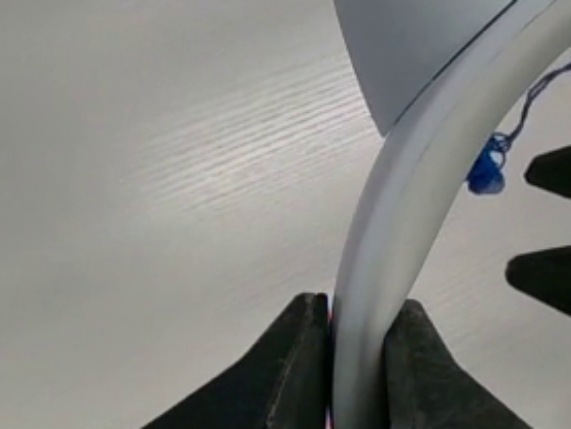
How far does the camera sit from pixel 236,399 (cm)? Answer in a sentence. By my estimate, pixel 236,399 is 9.7 cm from the camera.
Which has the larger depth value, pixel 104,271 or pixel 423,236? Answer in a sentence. Between pixel 104,271 and pixel 423,236, the one lying at greater depth is pixel 104,271.
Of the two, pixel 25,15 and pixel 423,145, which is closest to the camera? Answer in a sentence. In the depth comparison of pixel 25,15 and pixel 423,145, the closer one is pixel 423,145.
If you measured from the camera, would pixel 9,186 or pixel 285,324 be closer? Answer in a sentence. Of pixel 9,186 and pixel 285,324, nearest the camera position is pixel 285,324.
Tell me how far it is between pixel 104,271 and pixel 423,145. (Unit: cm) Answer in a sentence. The distance from pixel 104,271 to pixel 423,145 is 37.4 cm.
